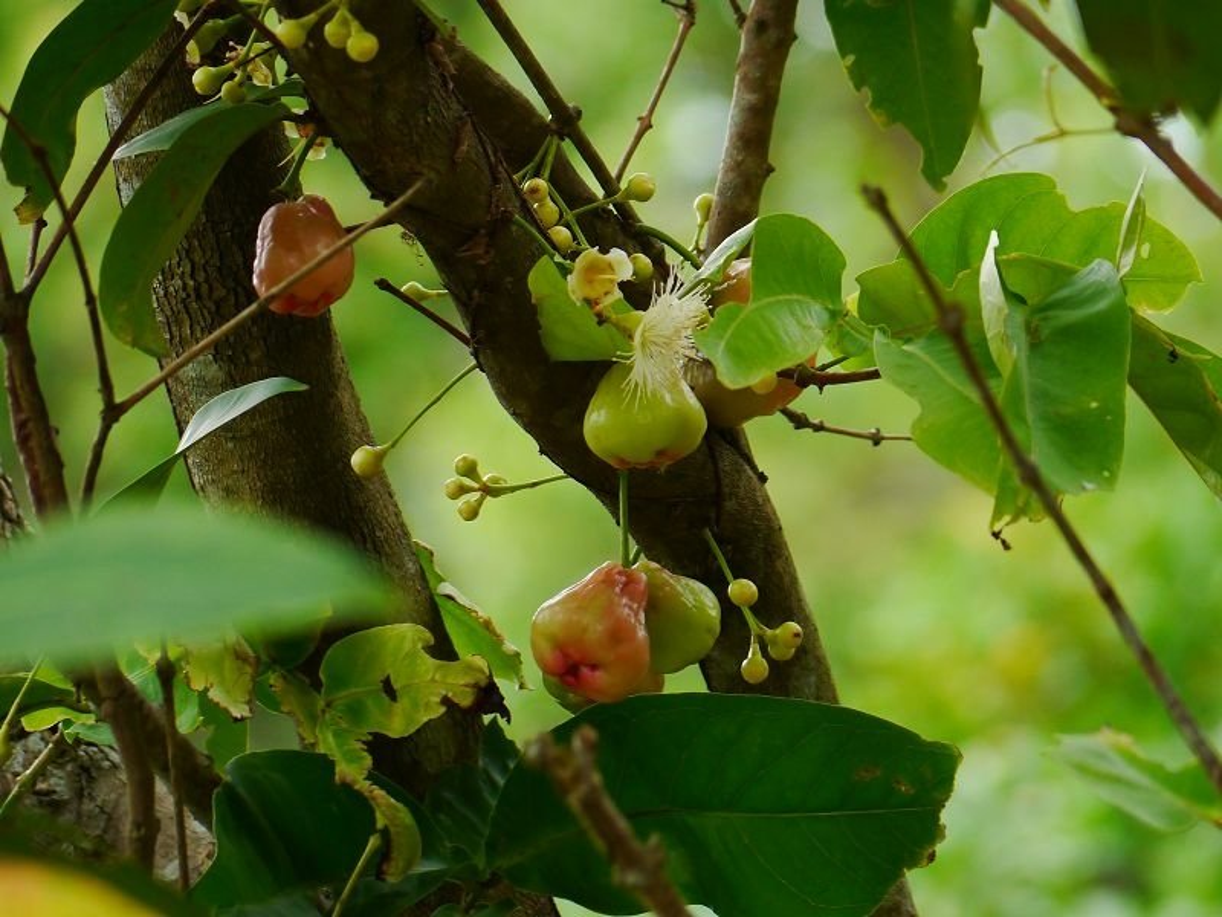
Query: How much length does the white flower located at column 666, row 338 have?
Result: It measures roughly 3.7 centimetres.
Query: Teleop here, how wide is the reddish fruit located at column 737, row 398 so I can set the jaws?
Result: Around 4.0 centimetres, I'd say.
